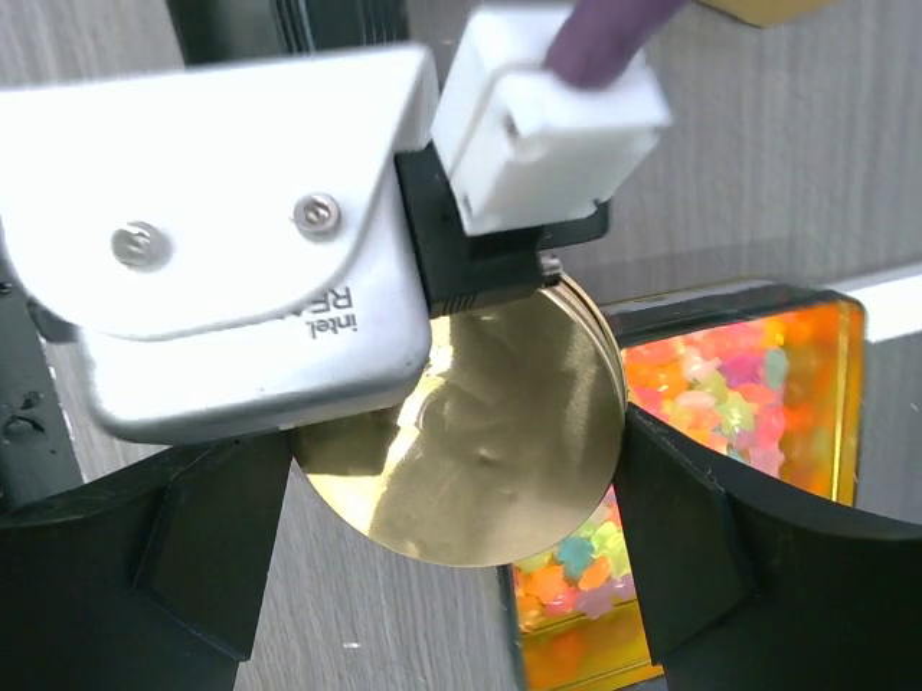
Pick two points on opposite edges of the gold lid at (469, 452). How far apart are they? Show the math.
Actual size ≈ 7.8 cm
Edges: (368, 535), (613, 337)
Size in the image = √((613 − 368)² + (535 − 337)²) = 315 px
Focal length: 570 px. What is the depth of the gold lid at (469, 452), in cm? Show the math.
Depth = focal length × actual size / size in the image = 570 × 7.8 / 315 = 14.1 cm
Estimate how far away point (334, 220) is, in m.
0.063
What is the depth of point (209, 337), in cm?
6.1
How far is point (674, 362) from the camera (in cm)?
26.7
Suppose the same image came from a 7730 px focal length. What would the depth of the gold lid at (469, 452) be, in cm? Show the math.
Depth = focal length × actual size / size in the image = 7730 × 7.8 / 315 = 191.4 cm
